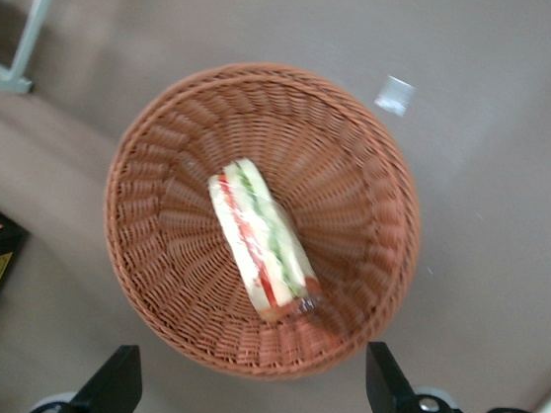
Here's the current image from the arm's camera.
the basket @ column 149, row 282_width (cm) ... 29
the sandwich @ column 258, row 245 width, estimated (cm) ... 5
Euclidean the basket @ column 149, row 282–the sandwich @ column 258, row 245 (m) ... 0.15
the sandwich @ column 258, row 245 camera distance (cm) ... 31
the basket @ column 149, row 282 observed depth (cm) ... 39
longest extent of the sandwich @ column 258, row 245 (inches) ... 6
